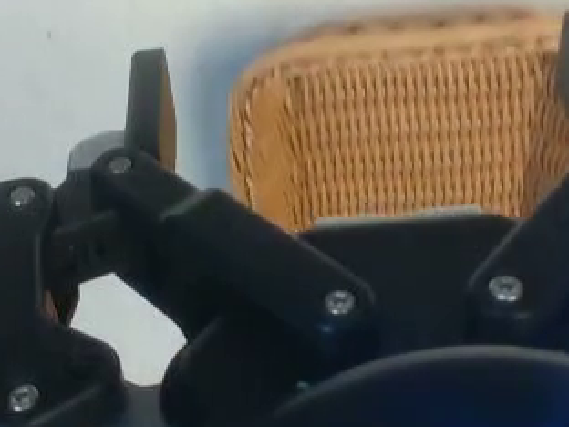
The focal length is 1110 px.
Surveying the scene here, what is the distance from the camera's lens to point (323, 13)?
0.57m

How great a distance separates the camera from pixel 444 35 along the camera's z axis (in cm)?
51.2

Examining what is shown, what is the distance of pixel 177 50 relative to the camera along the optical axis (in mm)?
577

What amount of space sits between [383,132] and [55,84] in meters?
0.18

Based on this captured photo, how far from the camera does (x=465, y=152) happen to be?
621 mm

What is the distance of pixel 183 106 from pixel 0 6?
0.11 metres

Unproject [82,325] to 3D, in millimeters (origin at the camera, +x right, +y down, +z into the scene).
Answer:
(-128, 72, 702)

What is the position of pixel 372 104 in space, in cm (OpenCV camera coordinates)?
(4.7, -5.8, 59.7)

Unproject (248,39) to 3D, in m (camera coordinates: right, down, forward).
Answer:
(-0.019, -0.091, 0.576)

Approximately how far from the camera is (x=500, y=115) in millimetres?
607

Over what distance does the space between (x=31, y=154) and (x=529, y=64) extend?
0.27m

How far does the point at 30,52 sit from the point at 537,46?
0.25 metres

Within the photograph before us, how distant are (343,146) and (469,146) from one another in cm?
7.0

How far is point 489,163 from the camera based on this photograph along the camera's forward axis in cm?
62.8

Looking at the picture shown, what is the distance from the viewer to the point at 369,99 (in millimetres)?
593

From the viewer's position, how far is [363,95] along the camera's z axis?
1.941ft

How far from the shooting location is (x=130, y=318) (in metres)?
0.70

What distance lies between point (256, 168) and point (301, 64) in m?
0.07
